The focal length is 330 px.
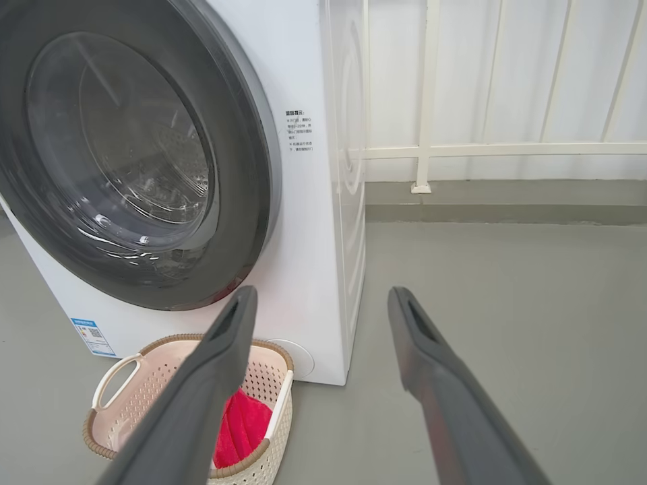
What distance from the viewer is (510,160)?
1370mm

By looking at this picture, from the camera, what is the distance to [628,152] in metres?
1.198

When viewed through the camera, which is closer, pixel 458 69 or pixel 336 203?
pixel 336 203

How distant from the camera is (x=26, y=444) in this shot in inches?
22.55

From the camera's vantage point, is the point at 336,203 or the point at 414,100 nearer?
the point at 336,203

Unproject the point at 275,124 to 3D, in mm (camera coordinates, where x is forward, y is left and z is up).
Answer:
(416, 60, 144)

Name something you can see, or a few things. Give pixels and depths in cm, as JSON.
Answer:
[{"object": "white railing", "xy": [555, 148], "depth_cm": 121.6}]

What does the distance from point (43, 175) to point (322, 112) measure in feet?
1.541

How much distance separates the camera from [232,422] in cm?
48.7

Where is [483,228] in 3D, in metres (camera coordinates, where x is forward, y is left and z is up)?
(1.213, -0.570, 0.049)

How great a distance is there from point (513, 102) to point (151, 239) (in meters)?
1.252

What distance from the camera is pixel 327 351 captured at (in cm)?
58.3

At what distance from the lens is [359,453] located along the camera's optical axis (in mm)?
531

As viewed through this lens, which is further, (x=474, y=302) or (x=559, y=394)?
(x=474, y=302)

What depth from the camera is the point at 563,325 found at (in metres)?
0.759

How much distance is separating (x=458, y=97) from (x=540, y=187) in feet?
1.546

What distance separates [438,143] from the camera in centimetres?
132.0

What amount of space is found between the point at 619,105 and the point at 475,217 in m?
0.553
